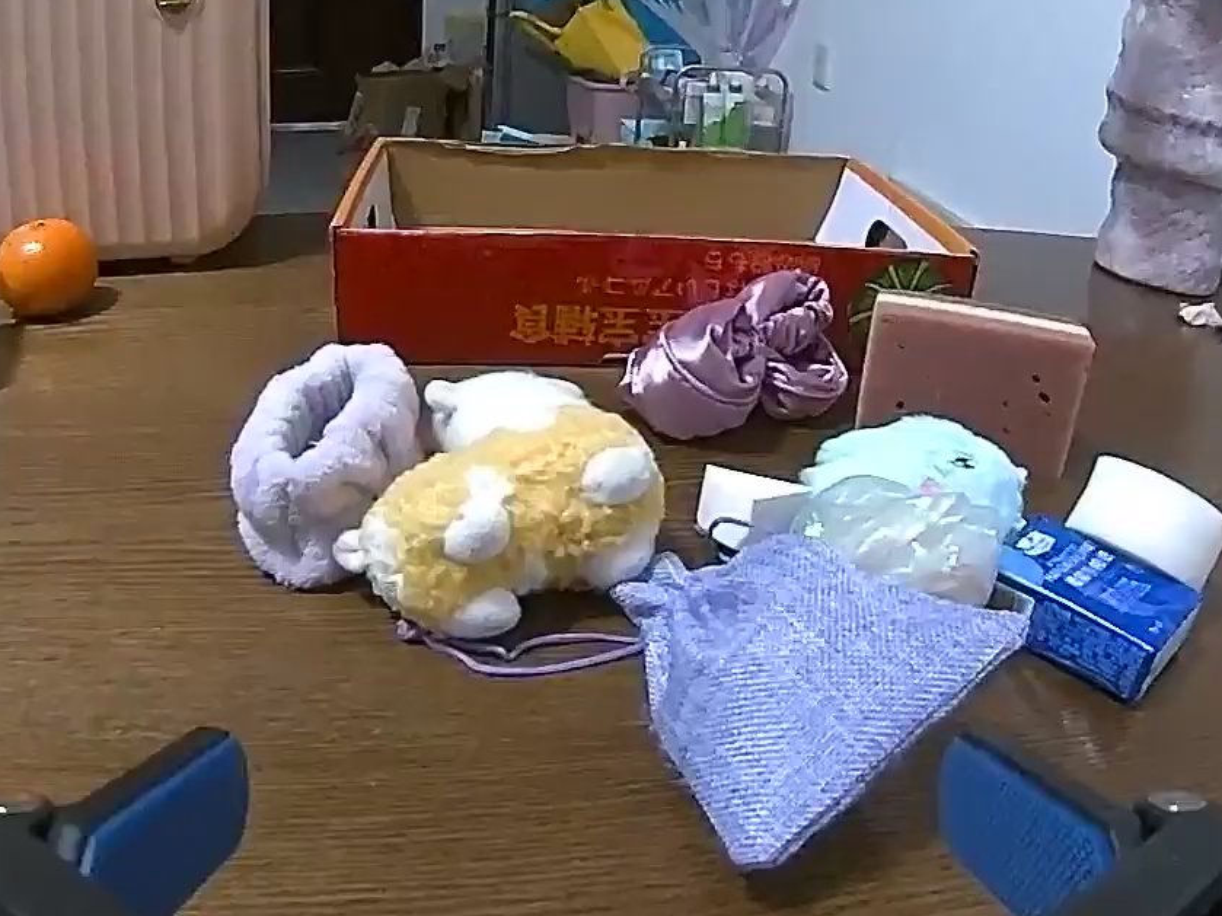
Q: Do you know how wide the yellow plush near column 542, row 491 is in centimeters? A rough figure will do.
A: I'd estimate 8cm.
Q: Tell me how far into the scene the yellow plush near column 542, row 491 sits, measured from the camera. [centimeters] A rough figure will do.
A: Roughly 35cm.
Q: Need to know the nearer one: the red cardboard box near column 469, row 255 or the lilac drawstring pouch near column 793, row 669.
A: That would be the lilac drawstring pouch.
